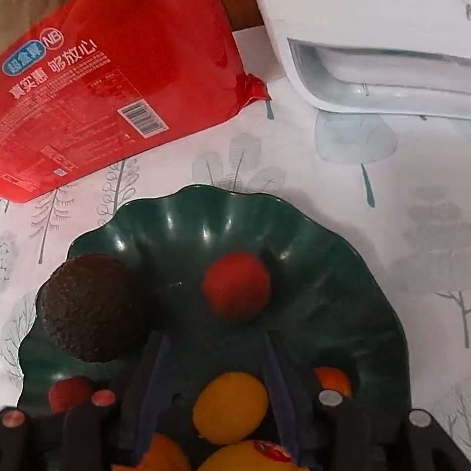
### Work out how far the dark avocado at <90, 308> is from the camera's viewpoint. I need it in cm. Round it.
14 cm.

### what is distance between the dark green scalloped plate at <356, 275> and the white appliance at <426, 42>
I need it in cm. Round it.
13 cm.

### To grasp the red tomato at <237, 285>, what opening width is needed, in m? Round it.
0.03 m.

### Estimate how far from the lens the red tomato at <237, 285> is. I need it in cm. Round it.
14 cm.

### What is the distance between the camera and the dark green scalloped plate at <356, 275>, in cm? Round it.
13 cm.

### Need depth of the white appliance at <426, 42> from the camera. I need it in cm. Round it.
10 cm.

